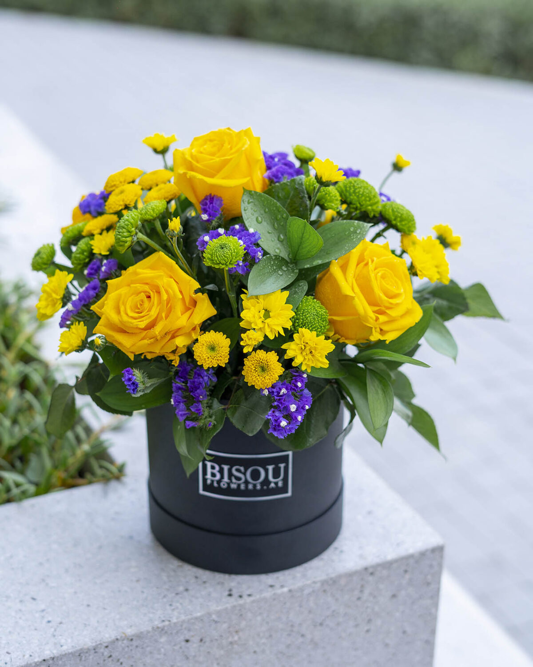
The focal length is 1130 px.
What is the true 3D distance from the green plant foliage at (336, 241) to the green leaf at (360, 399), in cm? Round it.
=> ~13 centimeters
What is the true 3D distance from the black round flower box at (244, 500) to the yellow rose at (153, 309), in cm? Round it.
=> ~21 centimeters
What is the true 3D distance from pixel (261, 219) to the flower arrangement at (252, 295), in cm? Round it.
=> ~7 centimeters
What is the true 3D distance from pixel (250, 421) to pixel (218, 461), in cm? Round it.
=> ~8 centimeters
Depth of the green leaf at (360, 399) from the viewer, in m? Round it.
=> ~0.89 meters
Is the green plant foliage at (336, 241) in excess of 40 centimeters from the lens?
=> yes
